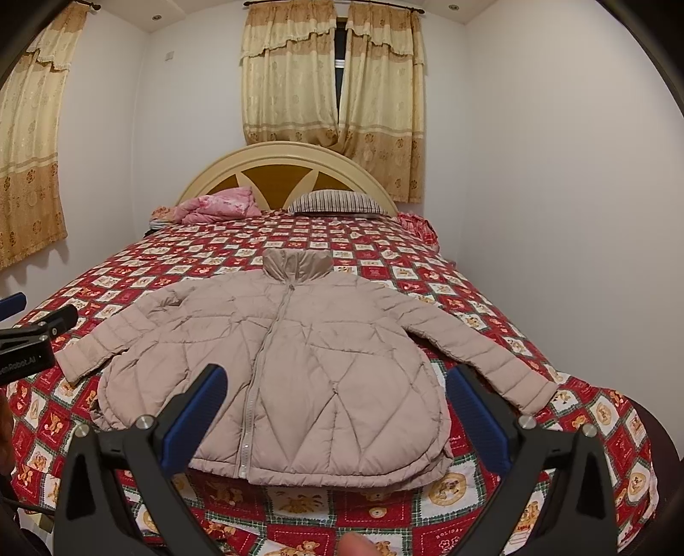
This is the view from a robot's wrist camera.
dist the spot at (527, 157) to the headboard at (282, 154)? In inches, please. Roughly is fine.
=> 65 inches.
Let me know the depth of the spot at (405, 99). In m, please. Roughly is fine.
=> 1.55 metres.
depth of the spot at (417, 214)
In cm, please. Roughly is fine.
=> 194 centimetres.
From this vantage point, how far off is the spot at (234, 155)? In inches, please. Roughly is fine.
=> 68 inches.
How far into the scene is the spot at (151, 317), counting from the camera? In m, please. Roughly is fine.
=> 0.47 metres.
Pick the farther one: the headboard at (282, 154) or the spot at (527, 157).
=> The headboard at (282, 154).
